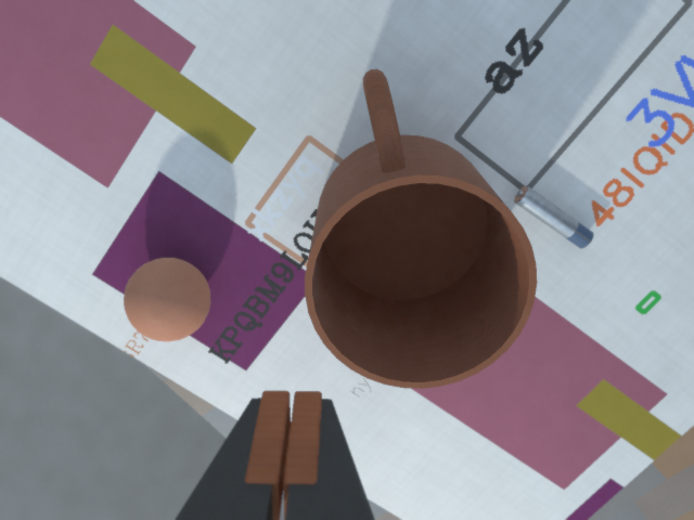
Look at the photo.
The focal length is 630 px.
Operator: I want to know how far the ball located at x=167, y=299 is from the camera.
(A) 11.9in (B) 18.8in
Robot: (A) 11.9in
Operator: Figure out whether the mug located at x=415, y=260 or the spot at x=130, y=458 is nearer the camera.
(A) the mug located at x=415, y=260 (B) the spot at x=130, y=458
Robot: (A) the mug located at x=415, y=260
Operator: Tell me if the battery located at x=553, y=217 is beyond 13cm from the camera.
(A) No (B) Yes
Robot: (B) Yes
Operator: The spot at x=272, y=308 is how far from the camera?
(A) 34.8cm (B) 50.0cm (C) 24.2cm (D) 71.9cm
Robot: (A) 34.8cm
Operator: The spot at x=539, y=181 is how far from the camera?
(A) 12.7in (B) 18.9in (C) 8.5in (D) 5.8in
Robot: (A) 12.7in
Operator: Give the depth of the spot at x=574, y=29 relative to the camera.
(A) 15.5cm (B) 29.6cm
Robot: (B) 29.6cm
